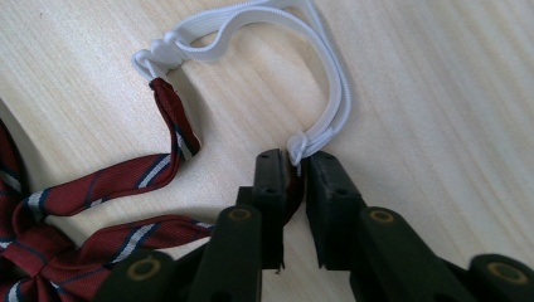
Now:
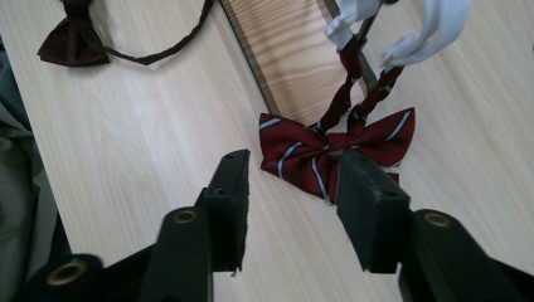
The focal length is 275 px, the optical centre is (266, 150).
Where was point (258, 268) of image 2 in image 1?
hidden
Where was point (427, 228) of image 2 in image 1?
on the gripper
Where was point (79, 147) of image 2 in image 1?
out of view
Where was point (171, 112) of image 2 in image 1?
out of view
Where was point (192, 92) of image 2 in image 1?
out of view
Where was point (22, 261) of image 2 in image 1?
out of view
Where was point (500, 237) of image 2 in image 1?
out of view
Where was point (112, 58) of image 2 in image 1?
out of view
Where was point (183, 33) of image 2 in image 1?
out of view
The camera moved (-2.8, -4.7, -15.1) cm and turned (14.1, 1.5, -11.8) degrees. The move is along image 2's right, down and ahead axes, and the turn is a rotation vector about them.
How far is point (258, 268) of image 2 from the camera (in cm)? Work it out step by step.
Match in image 1: hidden, so can't triangulate
Depth by eye: about 25.4 cm
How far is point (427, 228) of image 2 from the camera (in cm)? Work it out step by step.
Match in image 1: it moves with the camera, so can't triangulate
Depth by eye: about 6.4 cm
